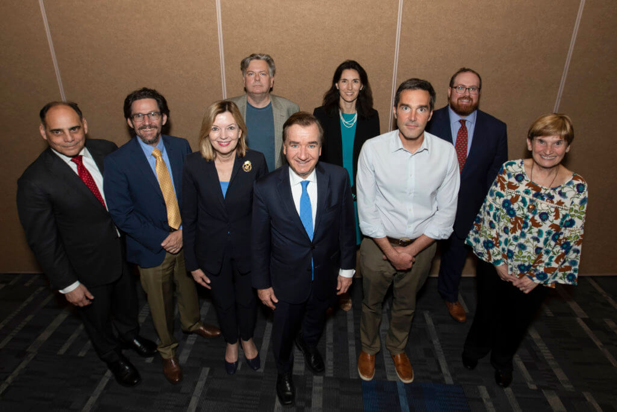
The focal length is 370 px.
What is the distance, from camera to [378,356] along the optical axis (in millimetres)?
2842

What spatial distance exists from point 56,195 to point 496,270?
107 inches

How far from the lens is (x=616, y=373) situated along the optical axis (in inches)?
107

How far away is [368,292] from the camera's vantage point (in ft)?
8.42

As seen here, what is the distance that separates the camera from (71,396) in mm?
2537

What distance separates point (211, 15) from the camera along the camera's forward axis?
298 cm

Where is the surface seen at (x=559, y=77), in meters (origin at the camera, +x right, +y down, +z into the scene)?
(2.11, -1.08, 3.13)

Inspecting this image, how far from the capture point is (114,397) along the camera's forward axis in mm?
2527

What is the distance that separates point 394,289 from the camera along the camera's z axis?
2.59 metres

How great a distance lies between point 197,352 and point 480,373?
2.11 meters

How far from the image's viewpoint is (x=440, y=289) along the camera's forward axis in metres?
3.38

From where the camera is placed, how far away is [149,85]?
315 centimetres

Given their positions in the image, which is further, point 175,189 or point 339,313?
point 339,313

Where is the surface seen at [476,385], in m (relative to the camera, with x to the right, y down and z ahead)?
(1.18, 1.25, 2.61)

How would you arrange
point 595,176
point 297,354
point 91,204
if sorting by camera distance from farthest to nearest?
1. point 595,176
2. point 297,354
3. point 91,204

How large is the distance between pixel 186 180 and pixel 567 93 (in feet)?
10.4

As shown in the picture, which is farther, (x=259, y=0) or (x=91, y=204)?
(x=259, y=0)

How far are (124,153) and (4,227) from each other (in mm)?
2449

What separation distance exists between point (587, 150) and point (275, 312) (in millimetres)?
3127

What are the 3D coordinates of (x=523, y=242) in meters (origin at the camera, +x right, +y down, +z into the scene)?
(1.27, 0.22, 2.19)

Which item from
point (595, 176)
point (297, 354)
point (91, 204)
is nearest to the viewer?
point (91, 204)

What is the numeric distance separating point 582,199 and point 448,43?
1654 mm

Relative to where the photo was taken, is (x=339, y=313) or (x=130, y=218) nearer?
(x=130, y=218)
